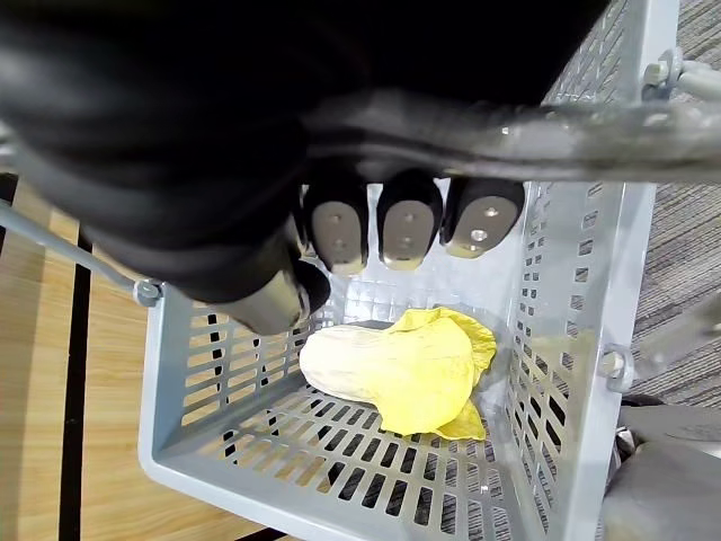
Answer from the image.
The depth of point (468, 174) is 6.8 centimeters.
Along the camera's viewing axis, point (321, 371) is 32.4 centimeters out.
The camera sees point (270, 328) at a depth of 10.6 centimeters.
